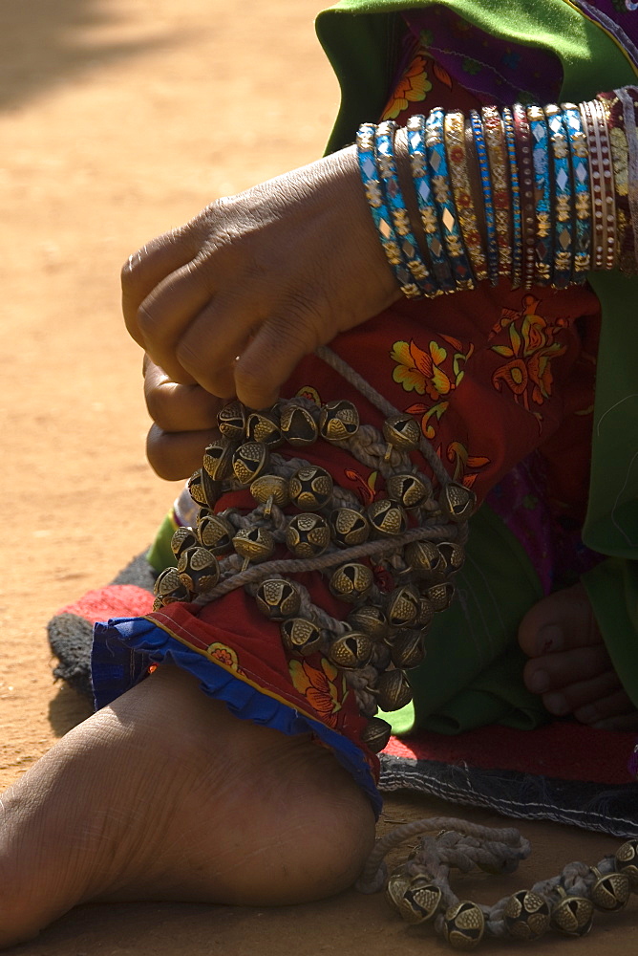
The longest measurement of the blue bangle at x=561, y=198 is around 2.6 in.
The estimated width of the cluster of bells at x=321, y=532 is 4.6 in.
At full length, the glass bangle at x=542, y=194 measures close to 2.6 in.
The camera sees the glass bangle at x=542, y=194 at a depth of 28.8 in.
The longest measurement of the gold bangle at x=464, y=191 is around 2.5 in.
